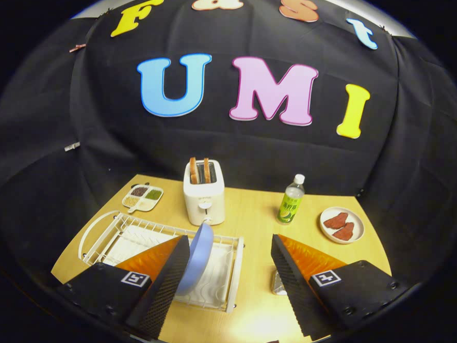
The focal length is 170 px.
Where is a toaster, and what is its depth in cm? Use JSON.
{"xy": [204, 196], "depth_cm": 46.3}
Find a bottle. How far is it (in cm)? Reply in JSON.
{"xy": [291, 200], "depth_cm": 49.8}
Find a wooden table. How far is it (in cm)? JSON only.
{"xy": [255, 220], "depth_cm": 57.4}
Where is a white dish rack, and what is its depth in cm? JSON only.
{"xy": [132, 235], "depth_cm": 43.9}
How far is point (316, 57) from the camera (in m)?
0.503
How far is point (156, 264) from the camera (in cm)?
8.7
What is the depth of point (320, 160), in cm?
76.7
